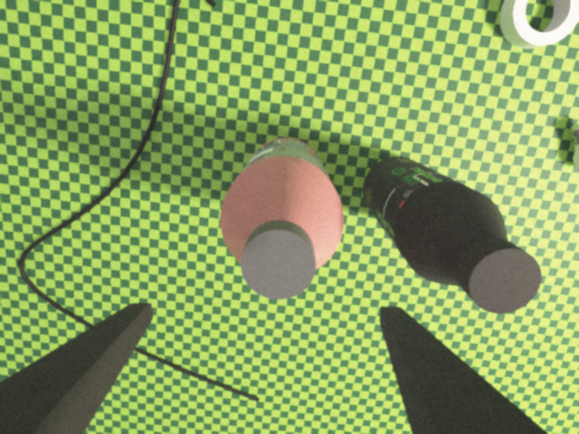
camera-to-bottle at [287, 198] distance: 179 millimetres
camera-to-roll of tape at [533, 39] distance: 284 millimetres
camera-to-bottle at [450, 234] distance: 187 millimetres
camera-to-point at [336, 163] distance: 330 millimetres
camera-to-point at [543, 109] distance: 316 millimetres
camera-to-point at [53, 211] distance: 343 millimetres
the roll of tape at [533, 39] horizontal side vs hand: Right
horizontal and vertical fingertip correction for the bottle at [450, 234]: Right: 82 millimetres, then up: 0 millimetres
